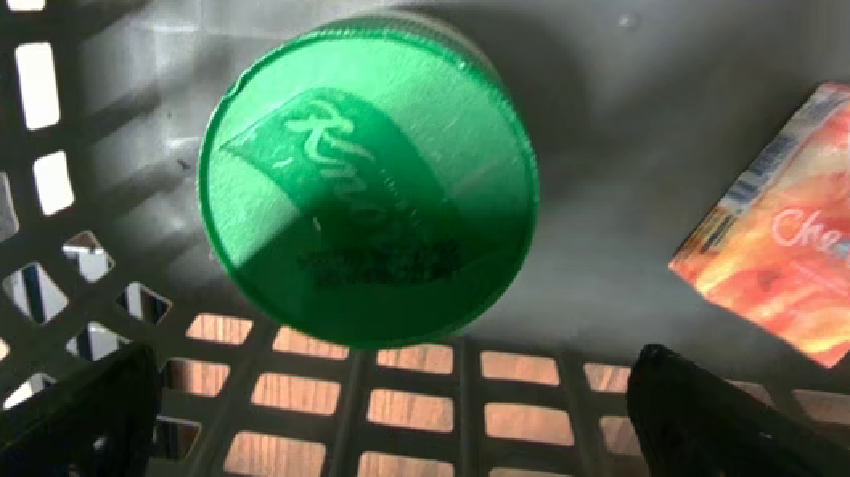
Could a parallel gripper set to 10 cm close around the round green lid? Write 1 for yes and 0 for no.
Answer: 1
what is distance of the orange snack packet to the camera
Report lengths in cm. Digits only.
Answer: 15.1
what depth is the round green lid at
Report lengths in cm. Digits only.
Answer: 9.4
